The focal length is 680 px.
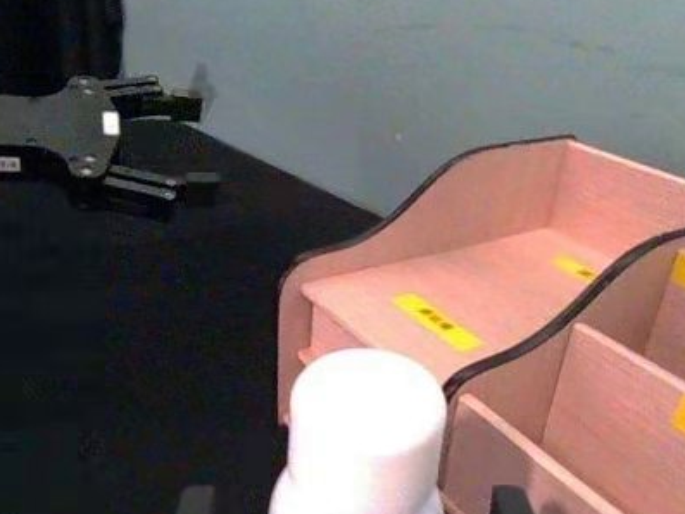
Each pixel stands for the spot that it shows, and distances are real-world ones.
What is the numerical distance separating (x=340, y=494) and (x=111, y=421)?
240mm

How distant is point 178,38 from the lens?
0.856m

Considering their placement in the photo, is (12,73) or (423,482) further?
(12,73)

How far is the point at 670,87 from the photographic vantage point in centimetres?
41.4

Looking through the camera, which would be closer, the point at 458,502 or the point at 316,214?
the point at 458,502

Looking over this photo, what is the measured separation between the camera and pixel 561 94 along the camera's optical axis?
0.470m

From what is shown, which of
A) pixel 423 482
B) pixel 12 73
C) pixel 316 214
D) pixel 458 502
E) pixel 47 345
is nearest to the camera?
pixel 423 482

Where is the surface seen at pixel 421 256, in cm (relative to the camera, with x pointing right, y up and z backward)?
(4.2, 0.0, -36.3)

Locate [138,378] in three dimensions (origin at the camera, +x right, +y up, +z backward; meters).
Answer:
(-0.118, -0.070, -0.386)

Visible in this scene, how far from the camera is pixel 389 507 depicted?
0.479 ft

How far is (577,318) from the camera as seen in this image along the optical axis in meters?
0.265

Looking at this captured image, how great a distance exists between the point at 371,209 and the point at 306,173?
102mm

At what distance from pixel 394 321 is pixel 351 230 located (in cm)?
31.0

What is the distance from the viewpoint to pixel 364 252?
34.1 centimetres

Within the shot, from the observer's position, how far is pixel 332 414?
0.474ft

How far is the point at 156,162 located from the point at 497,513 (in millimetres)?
654

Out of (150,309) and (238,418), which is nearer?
(238,418)

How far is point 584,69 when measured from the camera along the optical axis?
45.4 cm

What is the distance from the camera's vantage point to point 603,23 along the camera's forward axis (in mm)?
437

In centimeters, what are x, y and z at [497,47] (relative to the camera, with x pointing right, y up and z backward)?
(11.2, 15.1, -50.1)

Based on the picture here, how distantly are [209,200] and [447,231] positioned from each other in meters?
0.129

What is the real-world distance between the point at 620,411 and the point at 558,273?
117 mm

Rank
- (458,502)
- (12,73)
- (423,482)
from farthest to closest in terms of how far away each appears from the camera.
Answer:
(12,73) → (458,502) → (423,482)
